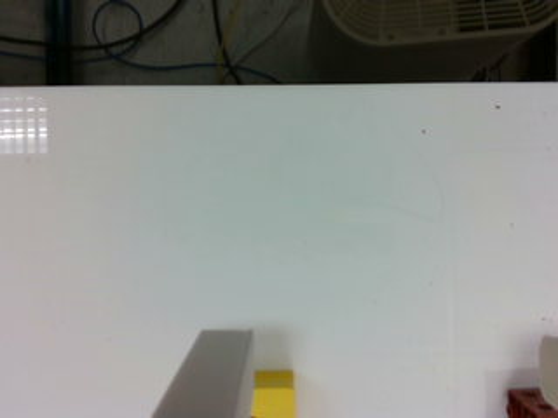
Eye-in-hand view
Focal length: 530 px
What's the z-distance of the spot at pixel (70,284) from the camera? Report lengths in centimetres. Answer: 33.3
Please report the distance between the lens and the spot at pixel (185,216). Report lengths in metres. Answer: 0.332
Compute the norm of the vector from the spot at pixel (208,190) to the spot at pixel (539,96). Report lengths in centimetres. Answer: 21.1
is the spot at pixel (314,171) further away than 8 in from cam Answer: yes
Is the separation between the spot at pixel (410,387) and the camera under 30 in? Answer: yes
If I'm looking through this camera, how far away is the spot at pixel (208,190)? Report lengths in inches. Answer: 13.0
